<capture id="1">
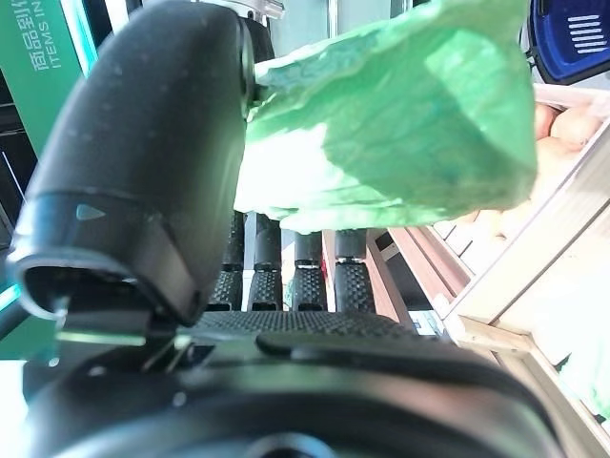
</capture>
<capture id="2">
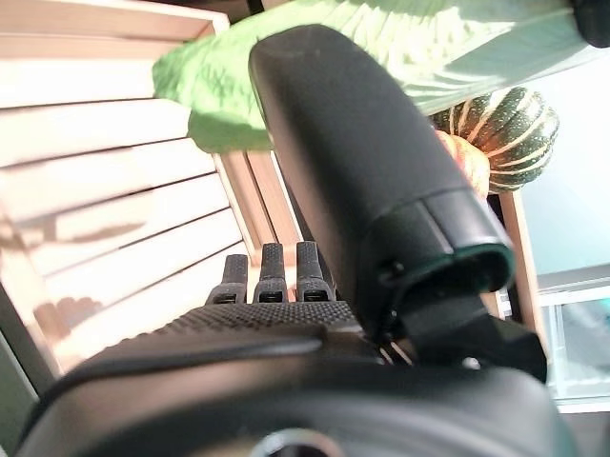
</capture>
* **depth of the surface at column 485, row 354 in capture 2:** 5 centimeters
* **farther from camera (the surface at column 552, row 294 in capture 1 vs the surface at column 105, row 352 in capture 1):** the surface at column 552, row 294 in capture 1
